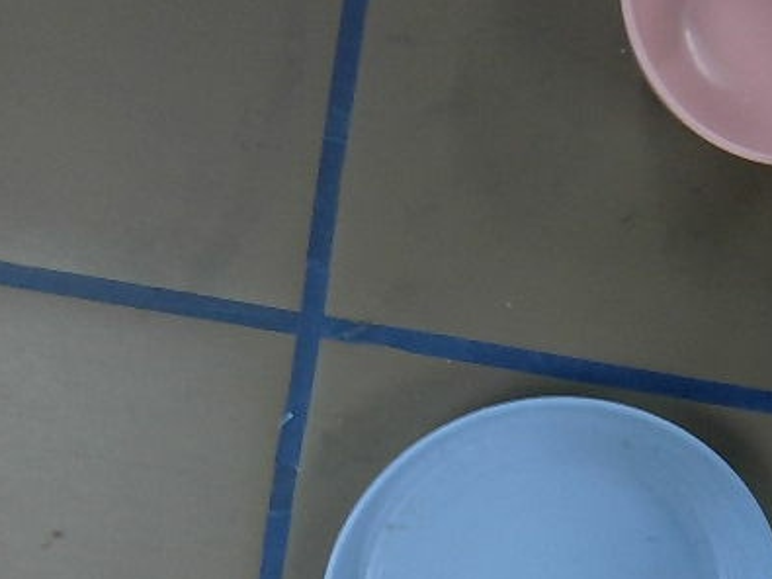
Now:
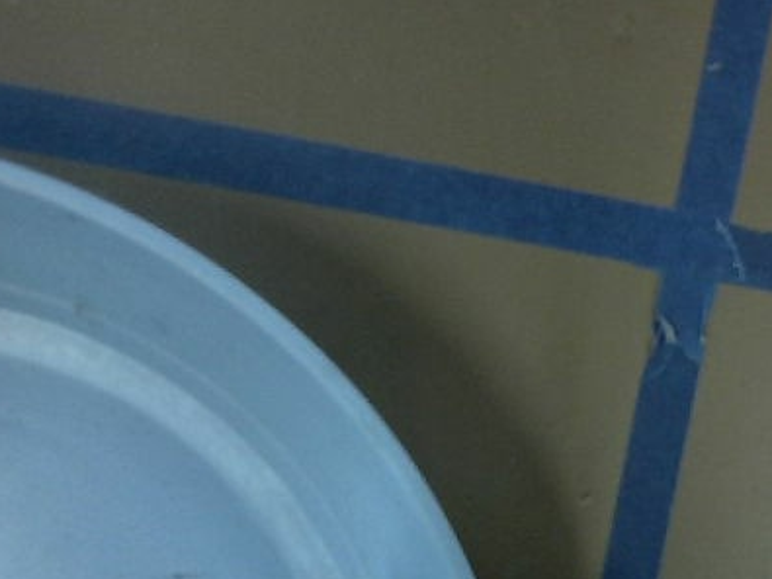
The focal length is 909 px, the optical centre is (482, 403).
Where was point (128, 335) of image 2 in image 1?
[641, 453]
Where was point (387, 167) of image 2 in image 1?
[733, 388]
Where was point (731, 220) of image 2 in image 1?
out of view
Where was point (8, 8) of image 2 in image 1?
[599, 334]
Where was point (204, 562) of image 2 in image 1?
[657, 534]
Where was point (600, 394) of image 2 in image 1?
out of view
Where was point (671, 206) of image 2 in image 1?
out of view
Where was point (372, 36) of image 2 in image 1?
[730, 342]
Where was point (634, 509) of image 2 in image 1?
out of view
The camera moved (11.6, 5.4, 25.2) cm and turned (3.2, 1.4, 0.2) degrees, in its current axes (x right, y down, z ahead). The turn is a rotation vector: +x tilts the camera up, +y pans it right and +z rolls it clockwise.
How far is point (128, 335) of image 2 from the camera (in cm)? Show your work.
Same point in image 1: (641, 453)
Lens distortion: small
Corrected for the turn = (641, 453) rotated by (-3.2, -1.4, -0.2) degrees = (619, 503)
Parallax in x = 619 − 128 = 491 px
Pixels from centre = 619 − 482 = 137 px
Depth = (focal length × move right − pixels from centre × move ahead) ÷ parallax = (909 × 11.6 − 137 × 25.2) ÷ 491 = (10544.4 − 3452.4) ÷ 491 = 7092 ÷ 491 = 14.4 cm
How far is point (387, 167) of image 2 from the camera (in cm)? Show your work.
Same point in image 1: (733, 388)
Lens distortion: small
Corrected for the turn = (733, 388) rotated by (-3.2, -1.4, -0.2) degrees = (709, 438)
Parallax in x = 709 − 387 = 322 px
Pixels from centre = 709 − 482 = 227 px
Depth = (focal length × move right − pixels from centre × move ahead) ÷ parallax = (909 × 11.6 − 227 × 25.2) ÷ 322 = (10544.4 − 5720.4) ÷ 322 = 4824 ÷ 322 = 15.0 cm
